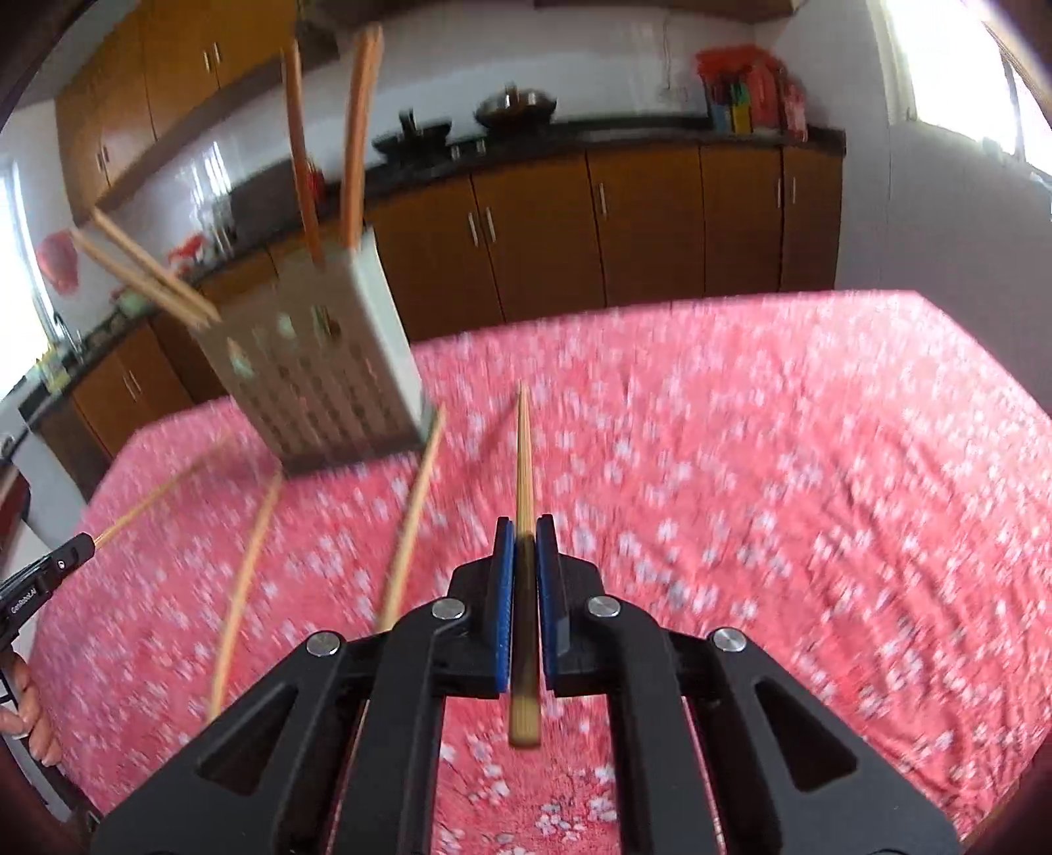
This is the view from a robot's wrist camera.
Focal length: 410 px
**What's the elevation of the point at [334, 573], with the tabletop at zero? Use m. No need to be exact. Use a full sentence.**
The point at [334, 573] is 0.00 metres above the tabletop.

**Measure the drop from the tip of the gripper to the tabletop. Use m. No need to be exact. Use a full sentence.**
To bring its tips level with the tabletop, the hand must descend 0.07 metres.

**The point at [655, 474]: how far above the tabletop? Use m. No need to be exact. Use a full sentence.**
Measured up from the tabletop, the point at [655, 474] is at 0.00 metres.

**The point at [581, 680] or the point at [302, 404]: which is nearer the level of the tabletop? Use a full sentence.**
The one that's lower is the point at [302, 404].

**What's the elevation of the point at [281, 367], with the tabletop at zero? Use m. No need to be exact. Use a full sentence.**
Relative to the tabletop, the height of the point at [281, 367] is 0.09 metres.

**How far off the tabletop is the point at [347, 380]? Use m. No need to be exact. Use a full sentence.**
Measured up from the tabletop, the point at [347, 380] is at 0.07 metres.

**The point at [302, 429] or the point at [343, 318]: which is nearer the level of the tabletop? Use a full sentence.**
The one that's lower is the point at [302, 429].

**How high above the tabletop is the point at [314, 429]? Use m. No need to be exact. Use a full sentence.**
Measured up from the tabletop, the point at [314, 429] is at 0.04 metres.

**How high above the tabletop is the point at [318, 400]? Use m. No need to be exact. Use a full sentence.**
Relative to the tabletop, the height of the point at [318, 400] is 0.06 metres.

